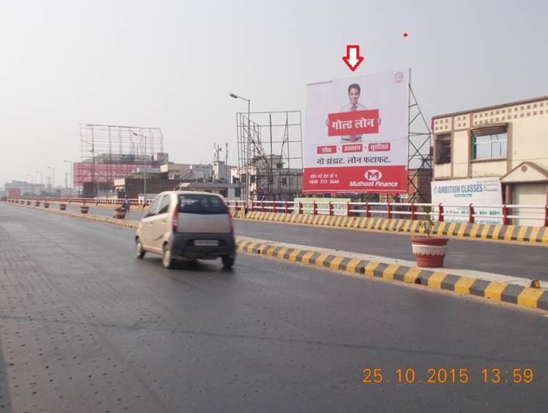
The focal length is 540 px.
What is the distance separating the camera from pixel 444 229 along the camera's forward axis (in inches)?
831

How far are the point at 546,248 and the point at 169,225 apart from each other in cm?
1102

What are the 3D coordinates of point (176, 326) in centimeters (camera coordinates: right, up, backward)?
(-115, -142, -638)

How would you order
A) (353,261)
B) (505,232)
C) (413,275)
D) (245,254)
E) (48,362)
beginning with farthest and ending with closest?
(505,232), (245,254), (353,261), (413,275), (48,362)

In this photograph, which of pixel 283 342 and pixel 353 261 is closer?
pixel 283 342

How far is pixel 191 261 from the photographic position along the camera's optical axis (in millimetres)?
12947

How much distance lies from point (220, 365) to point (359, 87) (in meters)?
31.2

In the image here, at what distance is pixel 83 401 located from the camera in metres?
4.11

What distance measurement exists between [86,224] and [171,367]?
26335mm

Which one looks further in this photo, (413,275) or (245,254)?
(245,254)

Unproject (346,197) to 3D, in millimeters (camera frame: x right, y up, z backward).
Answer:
(5612, 721, -41964)

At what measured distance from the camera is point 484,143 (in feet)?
102

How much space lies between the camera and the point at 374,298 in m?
8.39

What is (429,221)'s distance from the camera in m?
11.0

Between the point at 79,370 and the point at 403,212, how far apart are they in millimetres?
21396

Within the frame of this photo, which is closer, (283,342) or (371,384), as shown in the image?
(371,384)

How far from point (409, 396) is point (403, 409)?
0.84ft

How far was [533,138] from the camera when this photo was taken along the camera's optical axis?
2815cm

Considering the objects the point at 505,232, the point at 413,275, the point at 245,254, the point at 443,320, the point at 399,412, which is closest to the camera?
the point at 399,412

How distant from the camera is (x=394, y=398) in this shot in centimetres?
422

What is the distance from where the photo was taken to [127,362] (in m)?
5.01

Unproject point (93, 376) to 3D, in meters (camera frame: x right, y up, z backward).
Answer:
(-1.55, -1.46, -4.65)

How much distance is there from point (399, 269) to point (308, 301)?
316 cm
